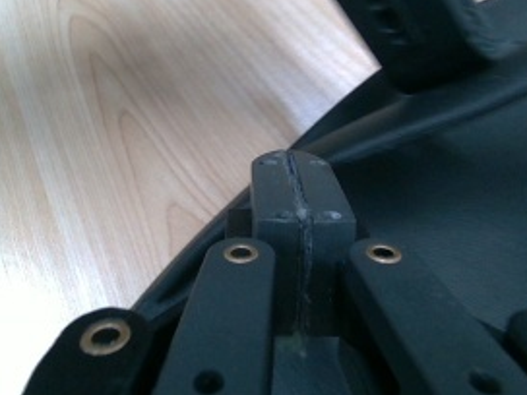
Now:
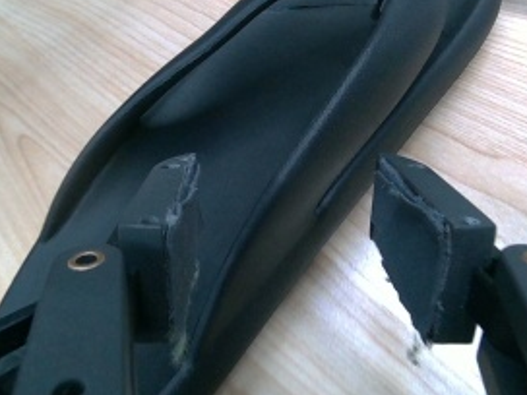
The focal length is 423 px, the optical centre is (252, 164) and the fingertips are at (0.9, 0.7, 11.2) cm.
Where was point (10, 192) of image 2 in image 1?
[103, 184]
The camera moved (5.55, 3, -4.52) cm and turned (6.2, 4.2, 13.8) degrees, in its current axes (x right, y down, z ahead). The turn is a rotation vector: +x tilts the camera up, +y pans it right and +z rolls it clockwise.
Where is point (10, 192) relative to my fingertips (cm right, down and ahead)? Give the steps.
In image 1: (103, 184)
Lens distortion: small
Without the rotation = (103, 184) rotated by (-6.2, -4.2, -13.8) degrees = (80, 272)
Shift in y = 272 - 192 = 80 px
Pixels from centre = 272 - 164 = 108 px
Depth = (focal length * move down - pixels from centre * move ahead) / shift = (423 * 3 - 108 * (-4.52)) / 80 = (1269 - (-488.16)) / 80 = 1757.16 / 80 = 22.0 cm
Right of the camera = (x - centre x) * depth / focal length = (10 - 252) * 22.0 / 423 = -12.6 cm
Down from the camera = (y - centre y) * depth / focal length = (192 - 164) * 22.0 / 423 = 1.5 cm
From the fingertips = (right, down, depth) - fingertips = (-12.6, 1.5, 22.0) - (0.9, 0.7, 11.2) = (-13.5, 0.8, 10.8) cm
Would the fingertips close on that exact spot? no
